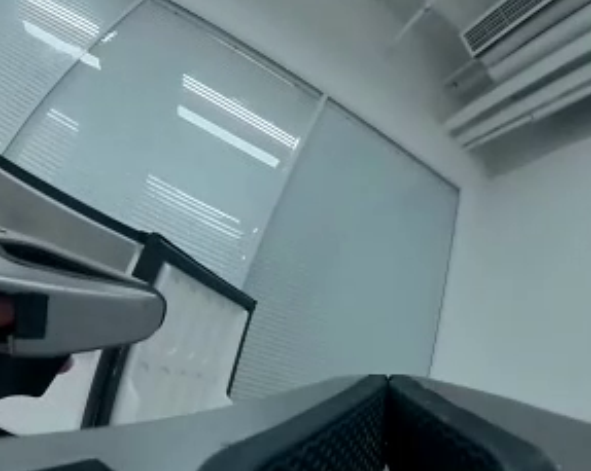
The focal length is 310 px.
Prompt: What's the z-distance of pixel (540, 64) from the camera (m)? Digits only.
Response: 1.18

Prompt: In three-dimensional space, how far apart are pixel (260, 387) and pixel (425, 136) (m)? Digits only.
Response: 1.71

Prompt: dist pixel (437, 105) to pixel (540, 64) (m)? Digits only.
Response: 0.81

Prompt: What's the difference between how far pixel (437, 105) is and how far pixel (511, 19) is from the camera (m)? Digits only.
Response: 0.79

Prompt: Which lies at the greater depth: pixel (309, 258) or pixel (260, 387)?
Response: pixel (309, 258)

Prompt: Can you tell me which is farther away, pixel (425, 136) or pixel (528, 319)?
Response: pixel (425, 136)

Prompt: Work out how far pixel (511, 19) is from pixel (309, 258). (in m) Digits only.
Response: 1.63

